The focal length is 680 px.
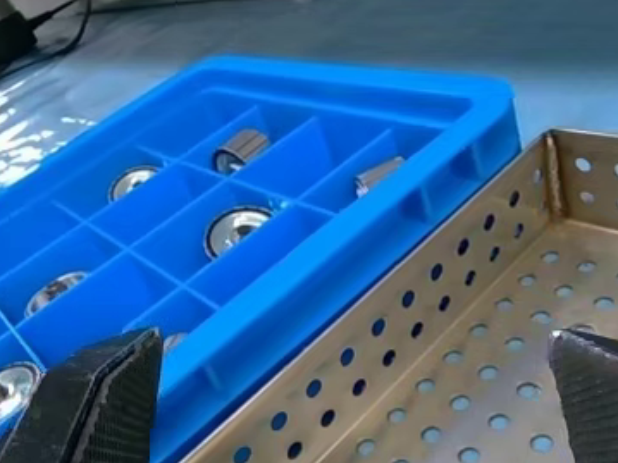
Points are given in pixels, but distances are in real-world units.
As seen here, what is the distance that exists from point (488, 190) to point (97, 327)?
15.5cm

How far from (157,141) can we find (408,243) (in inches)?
7.83

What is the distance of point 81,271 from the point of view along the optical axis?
0.308 metres

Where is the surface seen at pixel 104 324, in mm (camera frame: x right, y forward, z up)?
(-81, 263, -37)

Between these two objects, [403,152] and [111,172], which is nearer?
[403,152]

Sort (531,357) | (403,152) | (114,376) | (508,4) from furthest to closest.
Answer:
1. (508,4)
2. (403,152)
3. (531,357)
4. (114,376)

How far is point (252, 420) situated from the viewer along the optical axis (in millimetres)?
190

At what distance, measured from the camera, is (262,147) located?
1.081 feet

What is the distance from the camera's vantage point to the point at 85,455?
6.8 cm

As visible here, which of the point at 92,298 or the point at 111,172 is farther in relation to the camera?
the point at 111,172

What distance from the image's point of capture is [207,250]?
27.3 cm

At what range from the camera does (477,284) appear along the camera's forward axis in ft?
0.793

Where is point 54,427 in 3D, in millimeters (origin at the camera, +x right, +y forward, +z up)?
(-27, 69, -21)

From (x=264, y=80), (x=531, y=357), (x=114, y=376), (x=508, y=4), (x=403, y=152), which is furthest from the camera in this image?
(x=508, y=4)

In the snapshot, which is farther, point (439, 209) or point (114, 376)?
point (439, 209)

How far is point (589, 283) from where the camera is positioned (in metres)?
0.233

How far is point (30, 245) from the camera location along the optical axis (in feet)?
1.104

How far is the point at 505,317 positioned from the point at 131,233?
0.176 meters

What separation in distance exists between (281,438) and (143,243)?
11.4 centimetres

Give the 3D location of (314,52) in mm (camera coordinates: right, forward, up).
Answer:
(3, 514, 131)

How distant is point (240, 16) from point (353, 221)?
51.9 cm

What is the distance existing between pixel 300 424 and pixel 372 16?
0.400 metres

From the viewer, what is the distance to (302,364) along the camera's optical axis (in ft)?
0.648
